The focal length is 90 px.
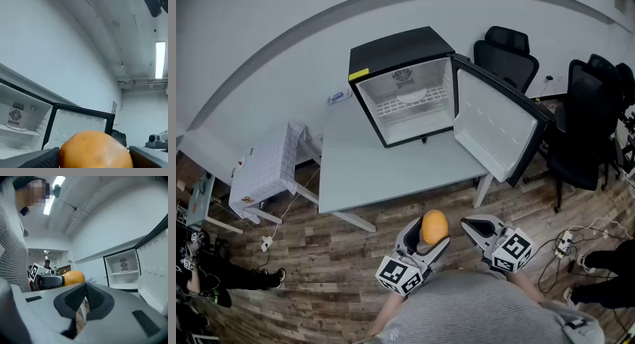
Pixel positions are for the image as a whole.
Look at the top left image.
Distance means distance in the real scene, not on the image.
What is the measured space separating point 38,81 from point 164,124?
3337mm

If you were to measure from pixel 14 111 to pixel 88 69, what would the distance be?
1556 mm

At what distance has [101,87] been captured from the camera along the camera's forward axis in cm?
216.5

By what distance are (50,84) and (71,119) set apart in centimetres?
85.3

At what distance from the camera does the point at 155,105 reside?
2.31 m

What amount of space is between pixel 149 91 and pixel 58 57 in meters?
3.11

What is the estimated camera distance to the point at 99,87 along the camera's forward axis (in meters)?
2.10

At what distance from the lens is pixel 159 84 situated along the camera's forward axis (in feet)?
7.87

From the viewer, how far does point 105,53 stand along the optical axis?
7.527 feet

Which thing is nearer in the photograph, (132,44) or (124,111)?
(132,44)

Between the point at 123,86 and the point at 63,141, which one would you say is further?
the point at 123,86

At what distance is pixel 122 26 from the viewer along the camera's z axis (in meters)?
1.74

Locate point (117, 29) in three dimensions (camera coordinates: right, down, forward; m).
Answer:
(0.725, -1.267, 1.837)

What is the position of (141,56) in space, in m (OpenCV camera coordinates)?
(1.485, -0.804, 2.086)

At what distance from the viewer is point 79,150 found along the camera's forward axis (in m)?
0.08

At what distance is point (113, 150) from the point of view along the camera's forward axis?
0.07 metres

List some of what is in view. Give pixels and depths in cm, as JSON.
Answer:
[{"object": "fruit", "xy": [96, 164], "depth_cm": 6.1}]

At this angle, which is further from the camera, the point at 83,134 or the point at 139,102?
the point at 139,102
